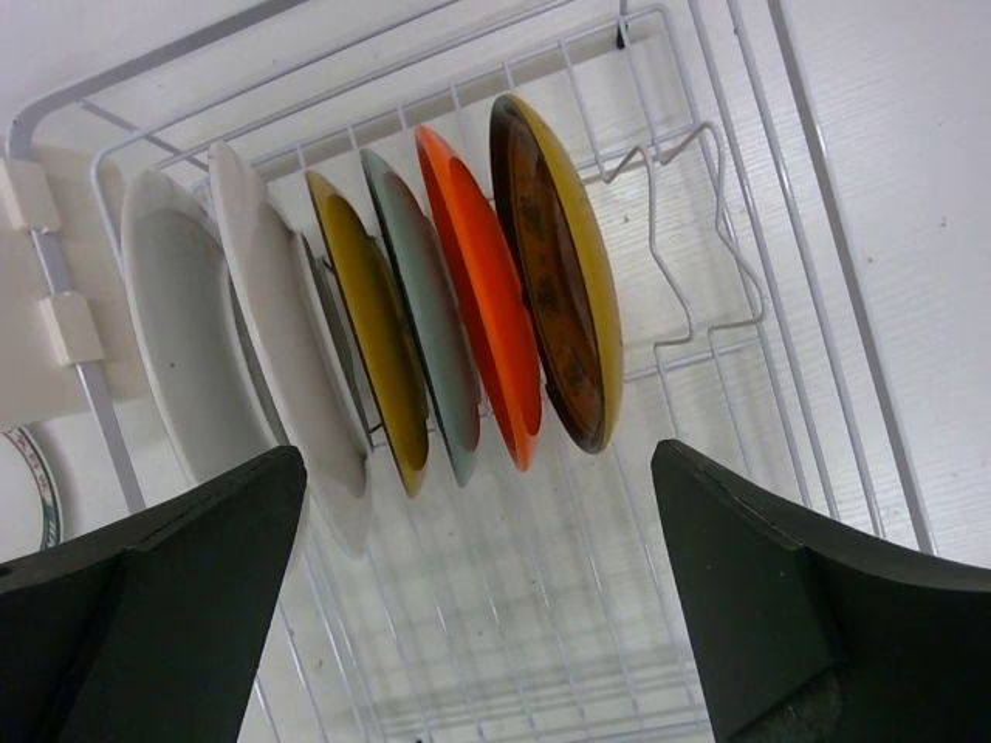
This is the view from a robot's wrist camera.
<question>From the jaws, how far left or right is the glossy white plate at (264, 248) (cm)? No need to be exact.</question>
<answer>left 7</answer>
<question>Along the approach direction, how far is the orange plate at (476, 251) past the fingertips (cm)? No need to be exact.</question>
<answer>7</answer>
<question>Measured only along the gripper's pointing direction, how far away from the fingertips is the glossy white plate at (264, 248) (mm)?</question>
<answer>81</answer>
